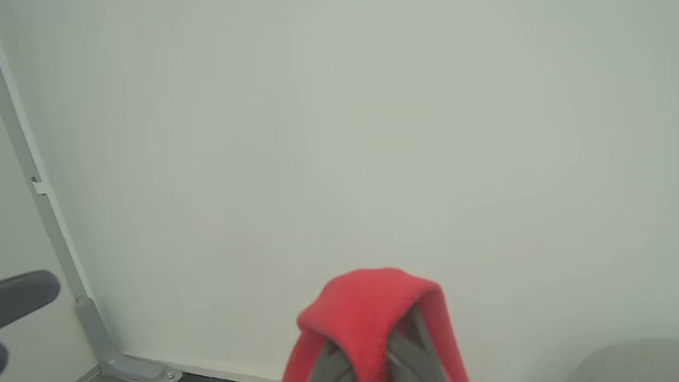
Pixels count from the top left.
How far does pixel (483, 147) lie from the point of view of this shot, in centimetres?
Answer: 56.1cm or so.
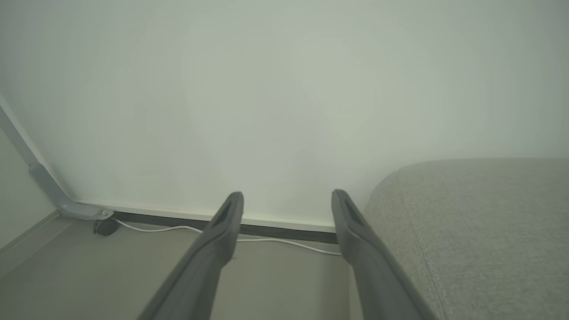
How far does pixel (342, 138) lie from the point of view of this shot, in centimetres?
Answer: 45.6cm or so.
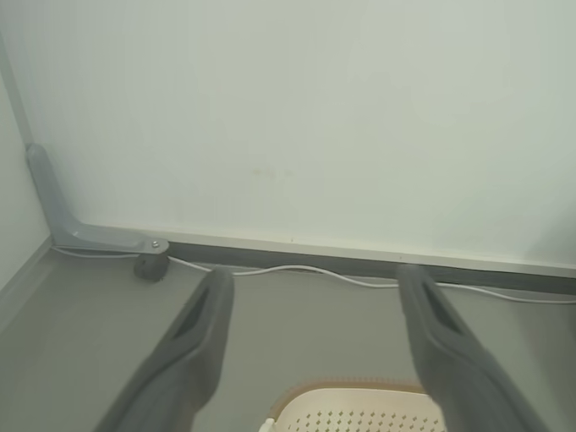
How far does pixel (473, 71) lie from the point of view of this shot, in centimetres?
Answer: 61.9cm or so.
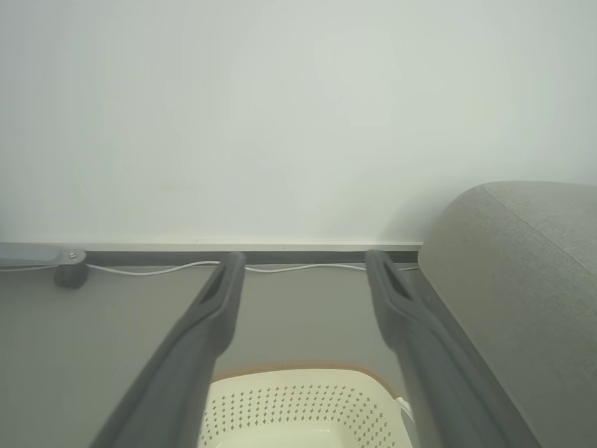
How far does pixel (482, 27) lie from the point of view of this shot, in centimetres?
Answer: 54.3cm or so.
